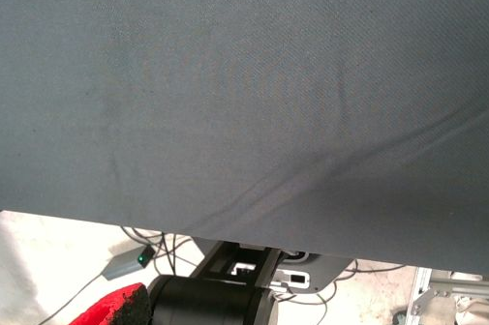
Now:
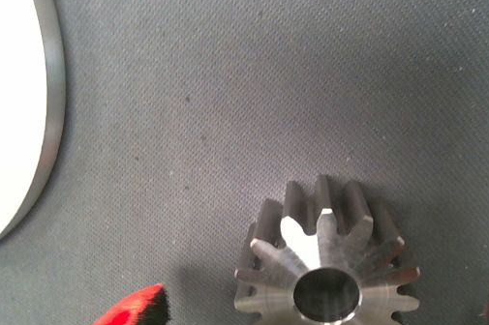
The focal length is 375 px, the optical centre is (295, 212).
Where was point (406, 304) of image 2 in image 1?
out of view
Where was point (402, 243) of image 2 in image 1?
out of view
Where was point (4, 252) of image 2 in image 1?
out of view
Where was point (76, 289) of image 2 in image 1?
out of view
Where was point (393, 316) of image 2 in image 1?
out of view
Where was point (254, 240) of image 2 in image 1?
out of view
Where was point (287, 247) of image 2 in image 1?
out of view
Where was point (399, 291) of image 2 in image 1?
out of view
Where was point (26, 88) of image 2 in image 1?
out of view
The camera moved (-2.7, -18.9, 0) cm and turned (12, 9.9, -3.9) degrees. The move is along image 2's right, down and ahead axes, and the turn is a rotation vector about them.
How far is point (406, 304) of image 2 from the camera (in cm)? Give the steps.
Match in image 1: out of view, so can't triangulate
Depth ≈ 8.7 cm
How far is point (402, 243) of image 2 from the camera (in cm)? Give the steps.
Match in image 1: out of view, so can't triangulate
Depth ≈ 8.3 cm
